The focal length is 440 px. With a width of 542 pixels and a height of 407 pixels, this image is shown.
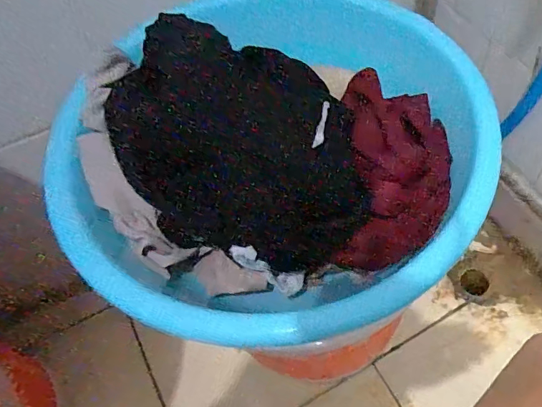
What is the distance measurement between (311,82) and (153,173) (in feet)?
0.518

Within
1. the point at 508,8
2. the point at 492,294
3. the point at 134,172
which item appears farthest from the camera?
the point at 492,294

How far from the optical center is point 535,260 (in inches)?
25.63

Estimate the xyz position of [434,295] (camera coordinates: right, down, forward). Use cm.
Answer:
(26.3, 14.8, 66.5)

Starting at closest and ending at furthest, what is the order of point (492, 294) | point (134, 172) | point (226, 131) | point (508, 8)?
point (134, 172) < point (226, 131) < point (508, 8) < point (492, 294)

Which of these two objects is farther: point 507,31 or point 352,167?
point 507,31

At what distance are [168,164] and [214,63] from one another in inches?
3.85

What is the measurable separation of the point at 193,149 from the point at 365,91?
148 mm

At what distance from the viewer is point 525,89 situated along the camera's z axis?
53.1 cm

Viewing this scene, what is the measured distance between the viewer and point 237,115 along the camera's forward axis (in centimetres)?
38.9

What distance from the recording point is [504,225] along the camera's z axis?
2.231 feet

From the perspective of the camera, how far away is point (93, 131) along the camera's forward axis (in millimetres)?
378

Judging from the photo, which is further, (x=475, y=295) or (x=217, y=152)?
(x=475, y=295)

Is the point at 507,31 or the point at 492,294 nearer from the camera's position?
the point at 507,31

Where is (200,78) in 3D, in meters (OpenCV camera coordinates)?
(-0.054, -0.101, 0.393)

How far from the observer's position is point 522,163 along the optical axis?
0.550 metres

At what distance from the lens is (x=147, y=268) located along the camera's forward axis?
355mm

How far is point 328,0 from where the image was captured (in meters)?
0.439

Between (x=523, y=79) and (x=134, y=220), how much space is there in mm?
483

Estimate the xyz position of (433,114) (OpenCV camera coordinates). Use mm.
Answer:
(143, -78, 378)

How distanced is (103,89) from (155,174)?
9.7 cm

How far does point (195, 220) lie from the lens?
1.229 feet

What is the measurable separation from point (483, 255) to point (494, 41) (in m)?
0.330
